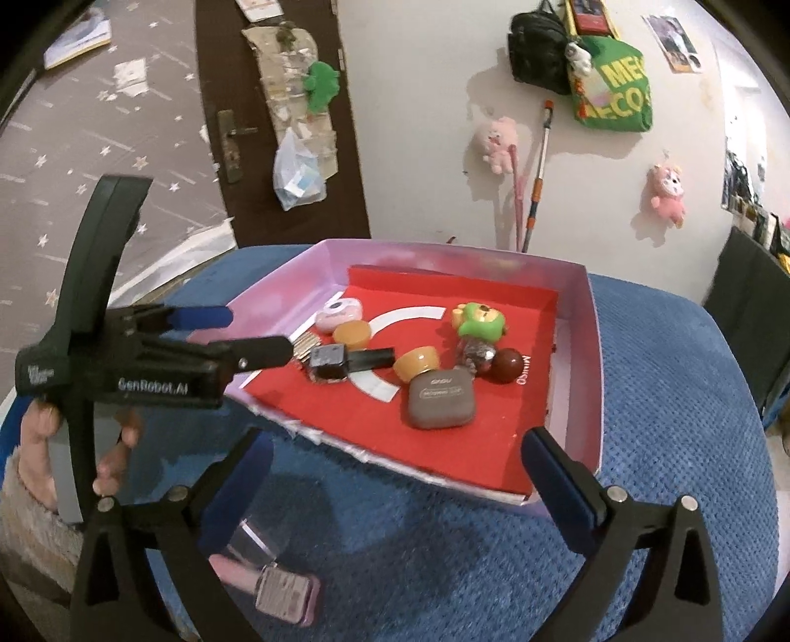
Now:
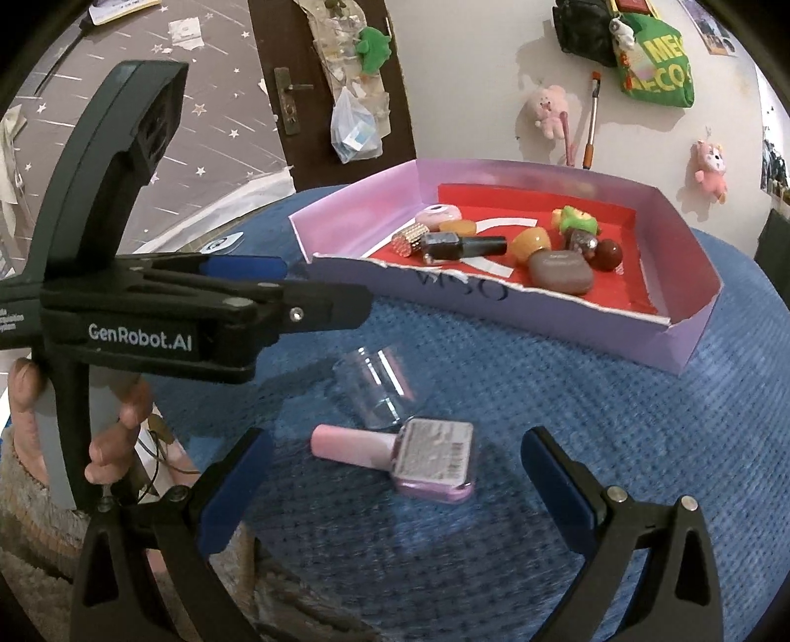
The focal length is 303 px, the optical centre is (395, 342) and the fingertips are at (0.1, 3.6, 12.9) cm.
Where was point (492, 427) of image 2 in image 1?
[337, 572]
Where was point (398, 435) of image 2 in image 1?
[259, 575]
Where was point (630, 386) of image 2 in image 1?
[485, 539]
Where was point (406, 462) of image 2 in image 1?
[263, 598]
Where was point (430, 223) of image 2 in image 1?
[326, 328]
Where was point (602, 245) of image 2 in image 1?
[500, 356]
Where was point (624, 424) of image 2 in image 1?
[465, 580]
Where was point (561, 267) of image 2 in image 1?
[439, 399]
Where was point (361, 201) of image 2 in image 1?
[275, 288]
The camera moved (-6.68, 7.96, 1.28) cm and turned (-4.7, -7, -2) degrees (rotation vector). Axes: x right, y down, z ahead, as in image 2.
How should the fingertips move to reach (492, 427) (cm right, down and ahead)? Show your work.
Same point in image 1: (337, 572)
Lens distortion: too large to triangulate
Depth ≈ 13.9 cm
Right of the camera ≈ 4.7 cm
Down from the camera ≈ 4.1 cm
Offset = (right, down, depth) - fingertips = (4.7, 4.1, 13.9) - (0.1, 3.6, 12.9) = (4.6, 0.5, 1.0) cm
If I closed now, would that point be between the fingertips? maybe
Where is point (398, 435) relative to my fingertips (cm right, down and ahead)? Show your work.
Same point in image 1: (259, 575)
Lens distortion: too large to triangulate
Depth ≈ 12.7 cm
Right of the camera = (x - centre x) × depth / focal length = (398 - 395) × 12.7 / 303 = 0.1 cm
Down from the camera = (y - centre y) × depth / focal length = (435 - 342) × 12.7 / 303 = 3.9 cm
Offset = (right, down, depth) - fingertips = (0.1, 3.9, 12.7) - (0.1, 3.6, 12.9) = (0.0, 0.3, -0.2) cm
If I closed now, would that point be between the fingertips? yes
